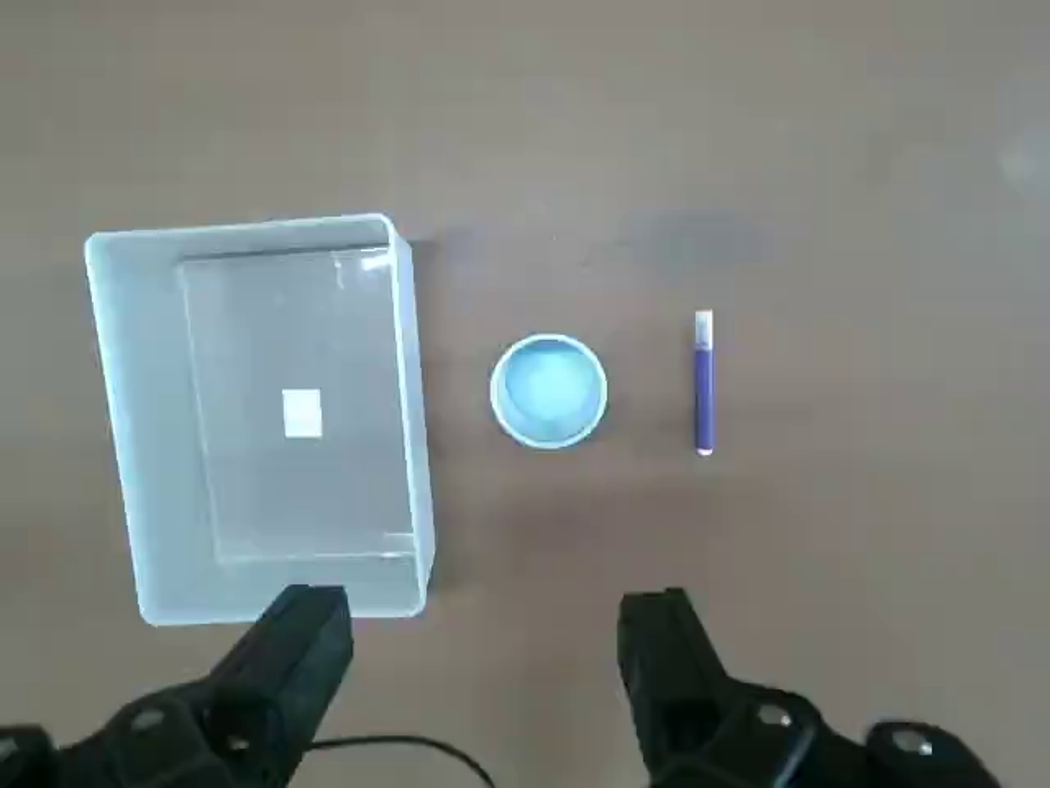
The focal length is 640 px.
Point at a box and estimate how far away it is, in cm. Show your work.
Location: (409, 409)
Edges: (114, 436), (423, 411)
Apparent size = √((423 - 114)² + (436 - 411)²) = 310 px
True size ≈ 25.2 cm
Depth = focal length × true size / apparent size = 640 × 25.2 / 310 = 52.0 cm
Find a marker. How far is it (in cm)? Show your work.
Location: (706, 384)
Edges: (704, 311), (704, 455)
Apparent size = 455 - 311 = 144 px
True size ≈ 13.2 cm
Depth = focal length × true size / apparent size = 640 × 13.2 / 144 = 58.7 cm
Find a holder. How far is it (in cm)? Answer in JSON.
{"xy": [547, 391], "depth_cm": 58.6}
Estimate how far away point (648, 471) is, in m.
0.60
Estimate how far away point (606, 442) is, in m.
0.59
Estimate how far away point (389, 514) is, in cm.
61.0
